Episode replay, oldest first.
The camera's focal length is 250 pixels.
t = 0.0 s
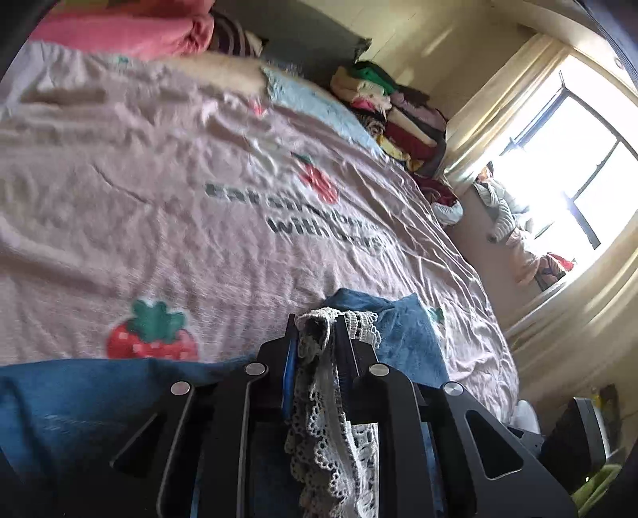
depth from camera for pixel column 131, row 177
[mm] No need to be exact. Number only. 151
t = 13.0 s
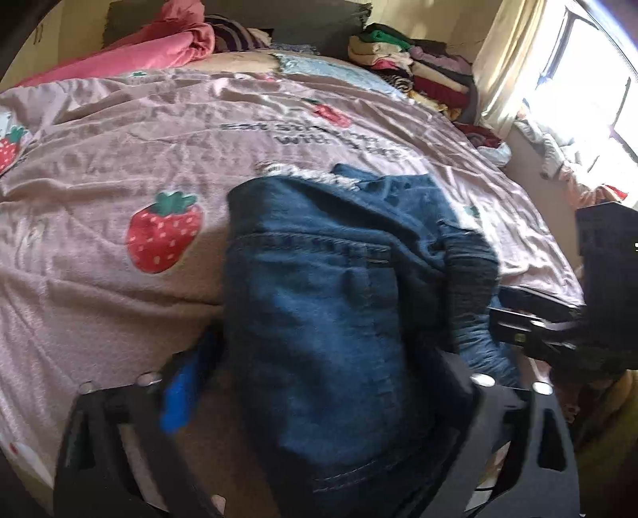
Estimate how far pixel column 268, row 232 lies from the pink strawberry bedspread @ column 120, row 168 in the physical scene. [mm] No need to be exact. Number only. 187
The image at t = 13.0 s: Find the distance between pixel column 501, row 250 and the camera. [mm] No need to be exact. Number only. 226
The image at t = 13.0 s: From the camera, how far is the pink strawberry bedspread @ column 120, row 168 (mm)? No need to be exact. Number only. 159
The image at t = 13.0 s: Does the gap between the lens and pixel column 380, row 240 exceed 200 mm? no
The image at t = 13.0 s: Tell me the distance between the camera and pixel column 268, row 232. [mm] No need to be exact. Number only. 100
